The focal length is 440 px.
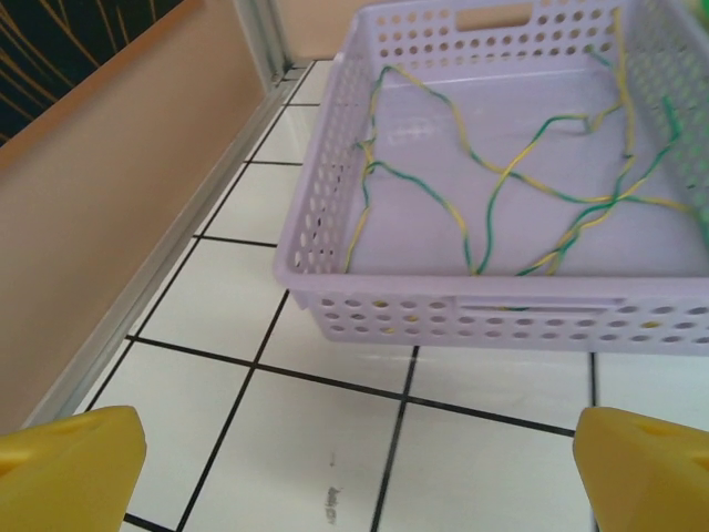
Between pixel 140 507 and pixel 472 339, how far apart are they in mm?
208

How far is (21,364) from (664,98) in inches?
20.28

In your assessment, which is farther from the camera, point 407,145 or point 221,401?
point 407,145

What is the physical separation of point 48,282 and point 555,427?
36.4 cm

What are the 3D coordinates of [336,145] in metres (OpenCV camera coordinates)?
(-0.012, -0.092, 0.328)

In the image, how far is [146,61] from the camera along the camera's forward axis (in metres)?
0.404

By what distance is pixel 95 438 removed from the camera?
80 mm

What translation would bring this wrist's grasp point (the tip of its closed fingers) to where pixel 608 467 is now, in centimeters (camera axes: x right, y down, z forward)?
(4.8, 0.4, -1.0)

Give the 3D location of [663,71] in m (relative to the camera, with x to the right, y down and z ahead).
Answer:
(0.235, -0.149, 0.329)

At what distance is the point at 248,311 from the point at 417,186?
16.7 centimetres

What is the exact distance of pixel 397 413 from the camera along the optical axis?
24.8 centimetres

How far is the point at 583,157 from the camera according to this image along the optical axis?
0.346 meters

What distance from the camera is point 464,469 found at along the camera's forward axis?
0.224 metres

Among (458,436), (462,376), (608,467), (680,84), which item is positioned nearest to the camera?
(608,467)

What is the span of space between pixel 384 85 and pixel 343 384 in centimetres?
32.8

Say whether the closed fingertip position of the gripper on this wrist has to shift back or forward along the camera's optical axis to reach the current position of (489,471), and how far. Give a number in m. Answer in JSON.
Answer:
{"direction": "forward", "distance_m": 0.127}

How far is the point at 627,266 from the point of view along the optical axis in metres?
0.278

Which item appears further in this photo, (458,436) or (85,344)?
(85,344)

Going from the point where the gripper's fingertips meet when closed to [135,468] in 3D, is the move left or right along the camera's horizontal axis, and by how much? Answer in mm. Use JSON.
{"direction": "left", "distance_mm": 48}

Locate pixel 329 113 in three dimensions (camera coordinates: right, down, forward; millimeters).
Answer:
(-17, -113, 319)

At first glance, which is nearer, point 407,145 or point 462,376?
point 462,376

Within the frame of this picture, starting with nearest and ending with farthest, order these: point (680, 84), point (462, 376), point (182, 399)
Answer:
point (462, 376) < point (182, 399) < point (680, 84)

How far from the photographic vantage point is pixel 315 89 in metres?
0.497

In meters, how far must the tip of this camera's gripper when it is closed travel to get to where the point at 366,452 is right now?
0.158

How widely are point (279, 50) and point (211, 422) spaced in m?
0.497

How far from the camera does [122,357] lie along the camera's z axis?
30.7 cm

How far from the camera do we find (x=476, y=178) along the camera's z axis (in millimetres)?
353
